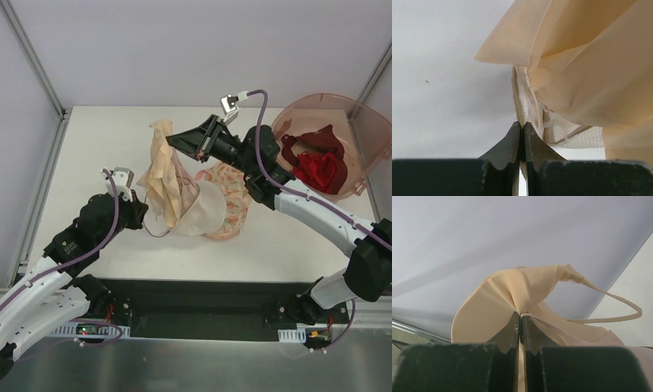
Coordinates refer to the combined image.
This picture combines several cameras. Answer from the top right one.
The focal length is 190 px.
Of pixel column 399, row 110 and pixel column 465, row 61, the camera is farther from pixel column 465, row 61.
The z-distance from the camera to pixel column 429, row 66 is 32.7 centimetres.
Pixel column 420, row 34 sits 33.8 centimetres from the camera.
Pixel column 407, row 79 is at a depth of 31.2 centimetres.
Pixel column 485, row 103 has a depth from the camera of 33.2 centimetres.
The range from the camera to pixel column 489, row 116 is 32.7 centimetres.
